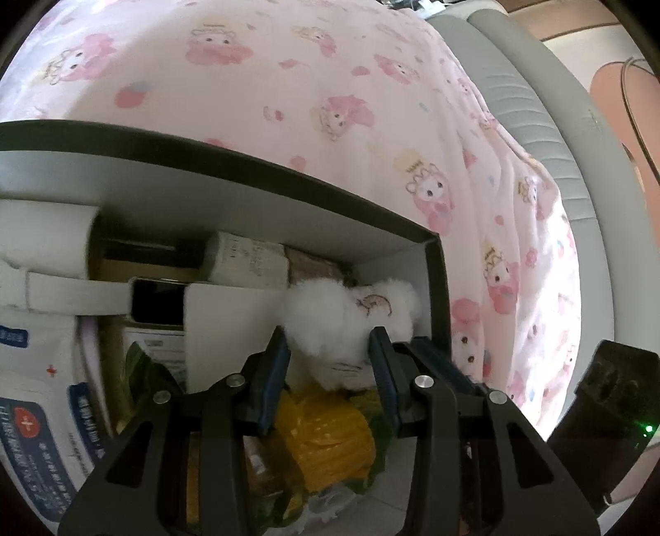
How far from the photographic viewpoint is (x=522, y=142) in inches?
16.30

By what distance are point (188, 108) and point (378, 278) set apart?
214 mm

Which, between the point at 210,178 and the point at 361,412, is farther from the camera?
the point at 361,412

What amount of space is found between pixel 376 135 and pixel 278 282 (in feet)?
0.663

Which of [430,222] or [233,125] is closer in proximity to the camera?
[233,125]

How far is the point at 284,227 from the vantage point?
131 mm

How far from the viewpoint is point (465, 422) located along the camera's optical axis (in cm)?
6.2

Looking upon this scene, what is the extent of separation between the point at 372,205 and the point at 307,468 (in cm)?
13.1

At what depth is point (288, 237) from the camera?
14.3 centimetres

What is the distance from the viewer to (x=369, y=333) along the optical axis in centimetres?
11.8

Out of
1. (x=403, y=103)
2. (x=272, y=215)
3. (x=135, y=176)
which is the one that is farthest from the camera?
(x=403, y=103)

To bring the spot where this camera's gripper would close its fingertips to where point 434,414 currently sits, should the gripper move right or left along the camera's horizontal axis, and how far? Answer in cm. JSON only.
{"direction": "right", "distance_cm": 3.2}

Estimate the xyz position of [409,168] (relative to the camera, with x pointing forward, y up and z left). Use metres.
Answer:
(0.237, 0.104, -0.085)

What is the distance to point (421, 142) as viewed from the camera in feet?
0.833

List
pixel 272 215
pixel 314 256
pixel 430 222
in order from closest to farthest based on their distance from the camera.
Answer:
pixel 272 215 < pixel 314 256 < pixel 430 222

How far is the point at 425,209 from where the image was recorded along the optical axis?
227mm

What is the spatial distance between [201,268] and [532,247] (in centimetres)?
41.1

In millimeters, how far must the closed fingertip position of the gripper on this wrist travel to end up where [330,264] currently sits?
66

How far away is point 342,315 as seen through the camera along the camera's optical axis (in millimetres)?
117

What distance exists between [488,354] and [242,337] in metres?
0.274

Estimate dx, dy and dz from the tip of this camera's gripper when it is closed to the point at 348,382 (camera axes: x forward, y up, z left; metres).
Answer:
(-0.010, -0.023, -0.011)

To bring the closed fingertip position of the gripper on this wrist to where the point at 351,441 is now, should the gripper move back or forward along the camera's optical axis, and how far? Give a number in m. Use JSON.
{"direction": "back", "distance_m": 0.025}

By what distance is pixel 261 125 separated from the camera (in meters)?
0.203

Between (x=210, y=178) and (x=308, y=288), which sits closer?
(x=210, y=178)

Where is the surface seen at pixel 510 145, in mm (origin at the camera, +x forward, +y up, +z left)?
(379, 259, -383)

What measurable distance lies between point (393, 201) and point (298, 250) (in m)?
0.114

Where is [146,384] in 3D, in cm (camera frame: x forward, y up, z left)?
(9.4, -5.8, 9.1)
